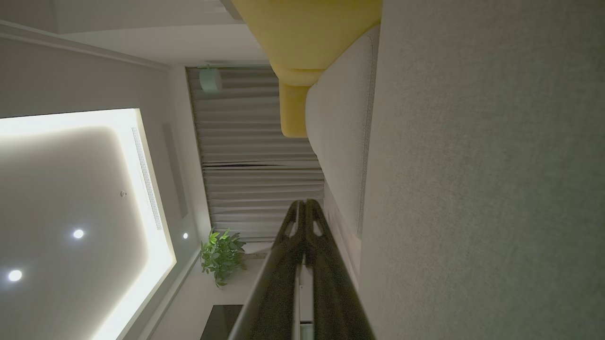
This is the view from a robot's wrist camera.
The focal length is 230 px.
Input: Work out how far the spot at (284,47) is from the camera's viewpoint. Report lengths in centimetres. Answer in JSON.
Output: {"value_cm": 88.8}
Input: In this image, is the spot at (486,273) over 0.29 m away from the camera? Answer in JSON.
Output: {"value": false}
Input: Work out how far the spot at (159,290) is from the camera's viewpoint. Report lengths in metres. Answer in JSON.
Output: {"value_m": 2.973}
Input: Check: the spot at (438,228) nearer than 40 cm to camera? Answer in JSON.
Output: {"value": true}
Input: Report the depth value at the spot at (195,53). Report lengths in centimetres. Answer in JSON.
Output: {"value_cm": 242.8}
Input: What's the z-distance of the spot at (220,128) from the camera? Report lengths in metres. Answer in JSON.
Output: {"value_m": 3.681}
